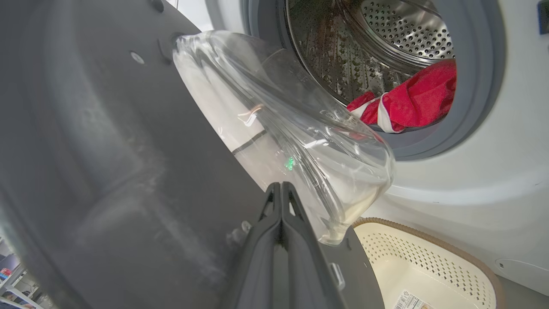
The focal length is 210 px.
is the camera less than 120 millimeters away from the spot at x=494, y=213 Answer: No.
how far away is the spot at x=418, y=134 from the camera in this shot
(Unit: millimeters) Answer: ~304 millimeters.
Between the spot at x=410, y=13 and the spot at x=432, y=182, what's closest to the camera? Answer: The spot at x=432, y=182.
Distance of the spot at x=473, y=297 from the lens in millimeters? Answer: ~335 millimeters.
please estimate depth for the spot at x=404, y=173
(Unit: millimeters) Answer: ~328 millimeters.
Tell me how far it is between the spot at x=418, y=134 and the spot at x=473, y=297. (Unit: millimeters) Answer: ~301 millimeters.
